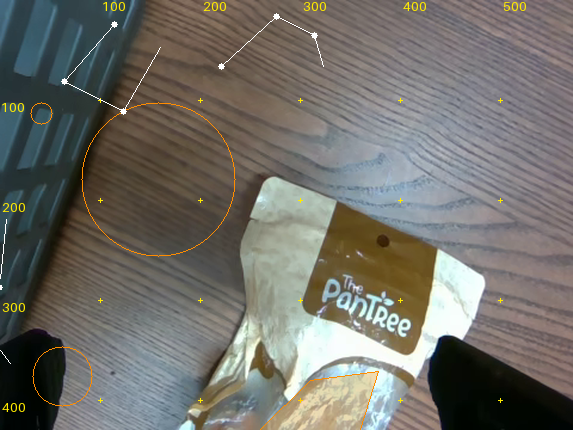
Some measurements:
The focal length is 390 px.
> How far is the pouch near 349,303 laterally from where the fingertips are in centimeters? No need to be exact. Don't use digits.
Right: six centimetres.
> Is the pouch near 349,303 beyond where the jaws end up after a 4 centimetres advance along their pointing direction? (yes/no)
Yes.
